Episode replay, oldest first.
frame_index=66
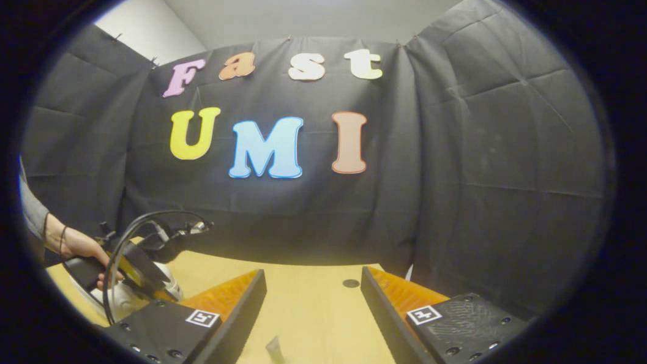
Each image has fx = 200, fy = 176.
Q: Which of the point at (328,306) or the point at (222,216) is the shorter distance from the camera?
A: The point at (328,306), it seems.
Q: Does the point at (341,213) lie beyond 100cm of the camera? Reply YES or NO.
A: NO
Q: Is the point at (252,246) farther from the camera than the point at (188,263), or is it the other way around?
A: The point at (252,246) is more distant.
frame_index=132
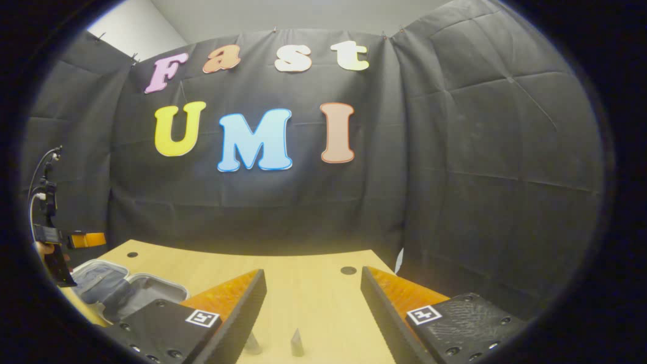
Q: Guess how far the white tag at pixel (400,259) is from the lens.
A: It's roughly 88.8cm from the lens.
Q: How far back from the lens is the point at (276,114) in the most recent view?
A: 73.9cm.
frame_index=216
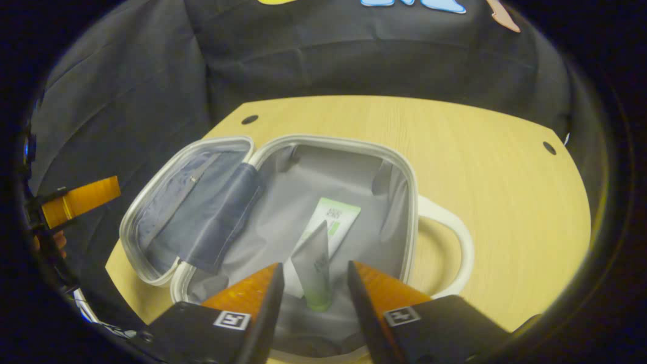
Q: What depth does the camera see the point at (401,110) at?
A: Depth: 41.1cm.
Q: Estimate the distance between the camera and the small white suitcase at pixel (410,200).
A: Its depth is about 18.0cm.
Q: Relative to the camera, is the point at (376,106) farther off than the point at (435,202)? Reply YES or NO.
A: YES
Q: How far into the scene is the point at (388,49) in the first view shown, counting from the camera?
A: About 77.0cm.
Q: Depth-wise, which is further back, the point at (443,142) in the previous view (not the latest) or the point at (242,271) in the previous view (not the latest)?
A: The point at (443,142) in the previous view (not the latest) is the more distant one.
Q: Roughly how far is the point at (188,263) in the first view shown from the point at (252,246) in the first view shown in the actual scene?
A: Best guess: 28.8cm.
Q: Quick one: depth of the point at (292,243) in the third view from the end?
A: The camera is 76.8cm from the point at (292,243) in the third view from the end.
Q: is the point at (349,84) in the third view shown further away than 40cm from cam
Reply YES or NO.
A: YES
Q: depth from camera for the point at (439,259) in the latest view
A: Roughly 18.2cm.
